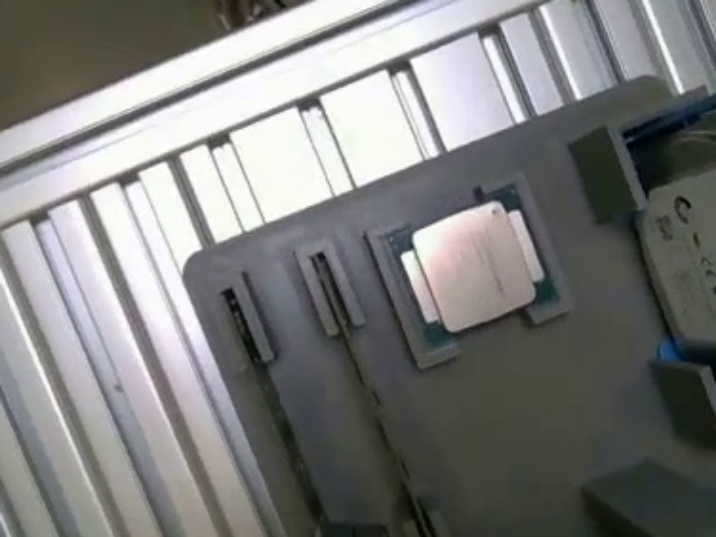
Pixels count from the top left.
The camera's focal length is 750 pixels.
### Estimate, in the real 3D scene, the distance from the point at 157,256 to the point at 67,267.
3.8 centimeters

### Give me the range from the camera to the point at 391,429.
29.9 centimeters

### The point at 402,301 — depth?
29.0 centimeters

